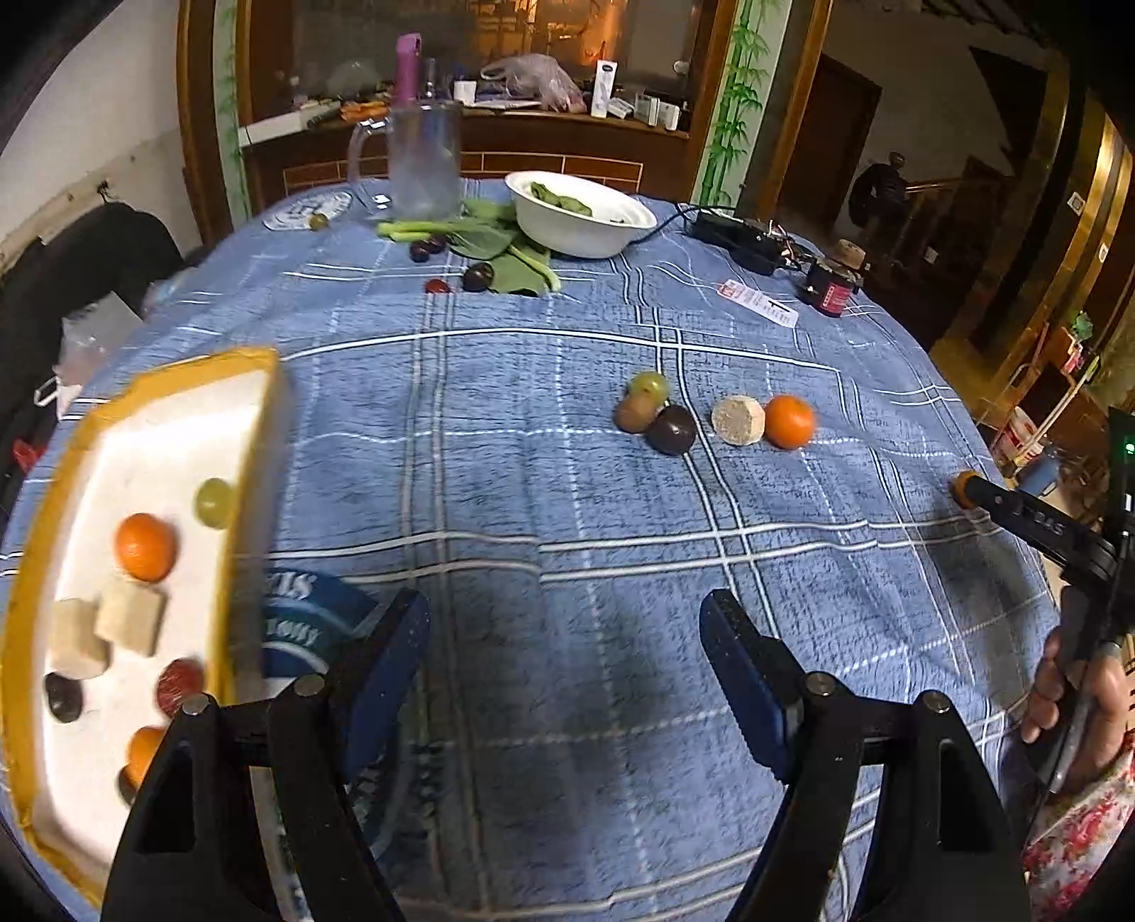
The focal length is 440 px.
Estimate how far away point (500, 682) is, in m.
0.156
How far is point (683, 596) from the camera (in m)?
0.190
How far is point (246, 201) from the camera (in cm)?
93.1
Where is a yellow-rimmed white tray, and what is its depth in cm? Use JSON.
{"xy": [211, 427], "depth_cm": 20.7}
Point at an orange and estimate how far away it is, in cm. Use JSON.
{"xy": [789, 420], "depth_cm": 24.5}
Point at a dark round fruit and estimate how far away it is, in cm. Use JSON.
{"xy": [672, 433], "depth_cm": 23.2}
